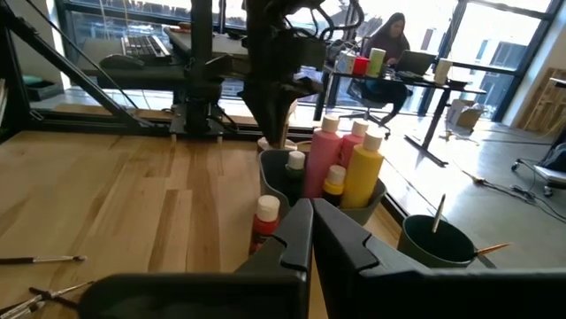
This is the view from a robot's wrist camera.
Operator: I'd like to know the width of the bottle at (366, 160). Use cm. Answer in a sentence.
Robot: The real-world width of the bottle at (366, 160) is close to 4.9 cm.
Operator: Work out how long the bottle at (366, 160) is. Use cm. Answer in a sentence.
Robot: In the real world, the longest dimension of the bottle at (366, 160) is about 12.9 cm.
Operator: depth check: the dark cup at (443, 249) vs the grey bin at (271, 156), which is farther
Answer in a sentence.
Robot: Out of the dark cup at (443, 249) and the grey bin at (271, 156), the one further from the camera is the grey bin.
